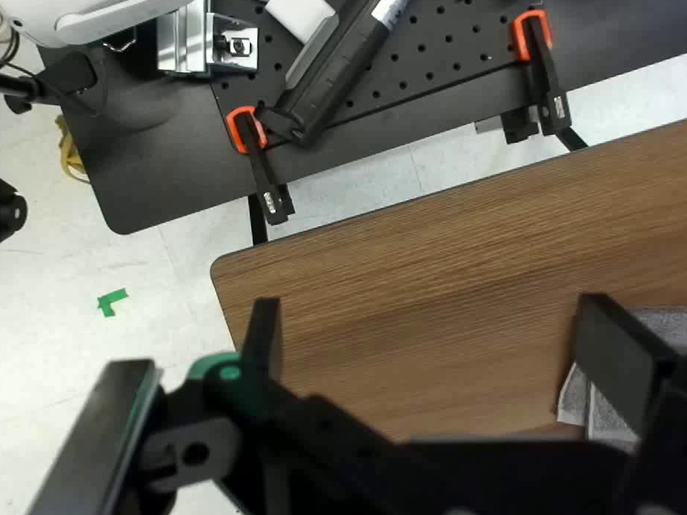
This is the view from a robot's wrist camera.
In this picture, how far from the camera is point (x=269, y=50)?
Its depth is about 58.1 cm.

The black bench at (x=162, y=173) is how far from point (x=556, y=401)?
About 51.6 cm apart.

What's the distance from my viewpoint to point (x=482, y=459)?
9.1 cm or so.

